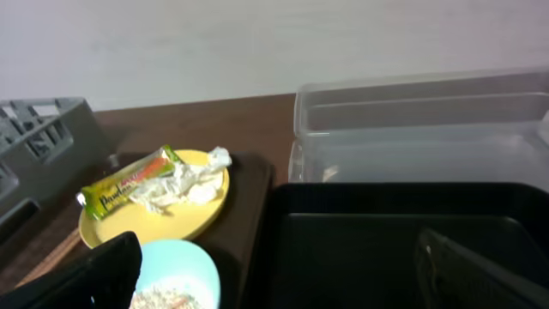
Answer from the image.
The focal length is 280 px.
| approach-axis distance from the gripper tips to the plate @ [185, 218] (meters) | 0.199 |
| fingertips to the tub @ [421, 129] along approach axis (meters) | 0.303 |
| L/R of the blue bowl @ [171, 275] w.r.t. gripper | left |
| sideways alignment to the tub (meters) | right by 0.211 |
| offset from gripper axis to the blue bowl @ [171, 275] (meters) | left by 0.096 / down by 0.145 |
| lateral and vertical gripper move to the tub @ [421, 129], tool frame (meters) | right by 0.211 / down by 0.062 |
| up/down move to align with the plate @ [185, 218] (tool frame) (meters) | down by 0.139 |
